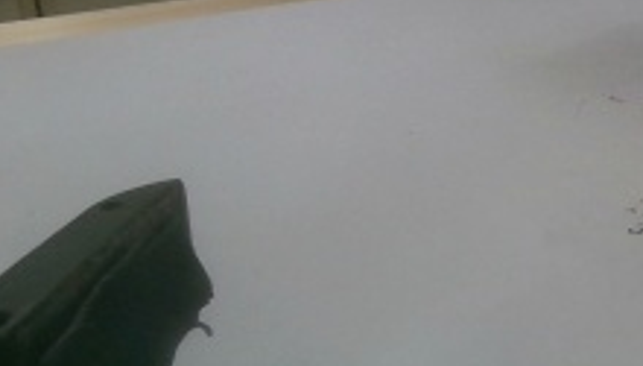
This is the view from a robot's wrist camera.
Input: What is the depth value of the spot at (638, 346)?
Output: Around 0.198 m.
Input: Need depth of the spot at (434, 320) from the camera.
Output: Estimated at 0.210 m.
Input: Tell me the distance between the spot at (369, 320) and the spot at (434, 320).
Output: They're about 0.021 m apart.
Input: what is distance of the spot at (457, 294) to the camera
Output: That's 0.219 m.
